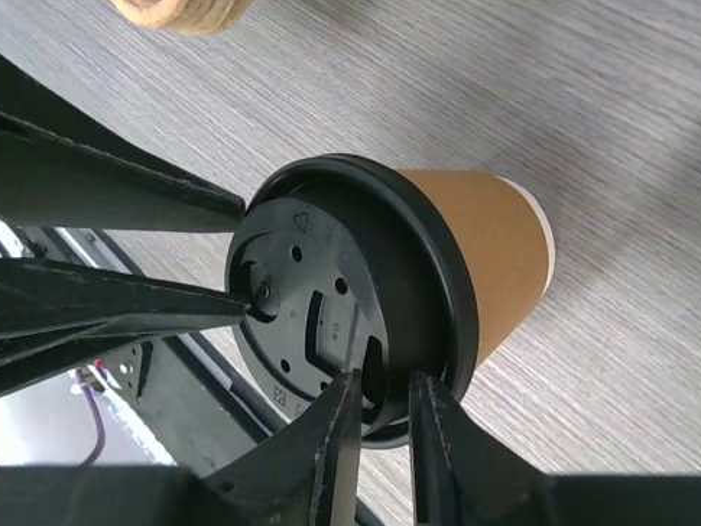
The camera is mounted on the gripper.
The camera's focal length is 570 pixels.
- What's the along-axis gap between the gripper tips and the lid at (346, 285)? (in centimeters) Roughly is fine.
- About 2 cm
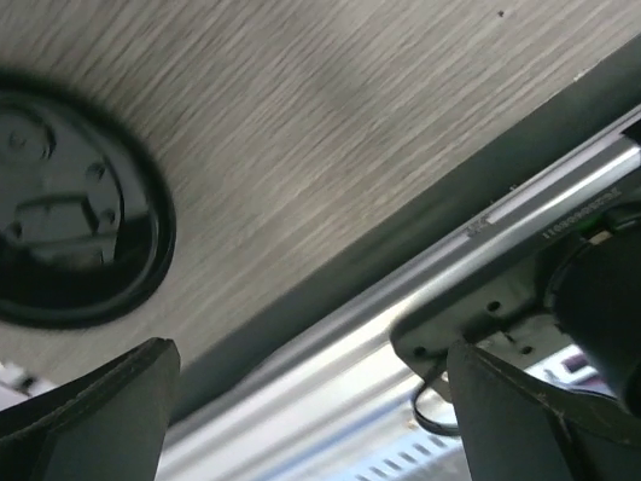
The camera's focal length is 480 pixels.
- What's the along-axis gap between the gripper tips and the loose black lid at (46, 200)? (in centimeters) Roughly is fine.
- About 5 cm
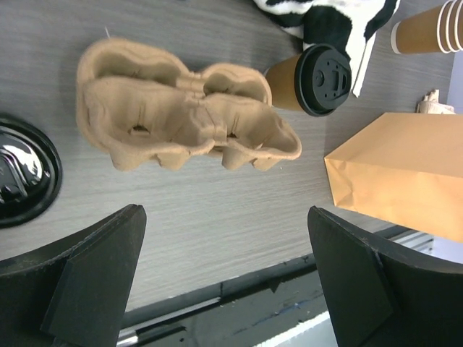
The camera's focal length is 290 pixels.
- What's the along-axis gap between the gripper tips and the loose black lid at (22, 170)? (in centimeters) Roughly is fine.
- About 7 cm
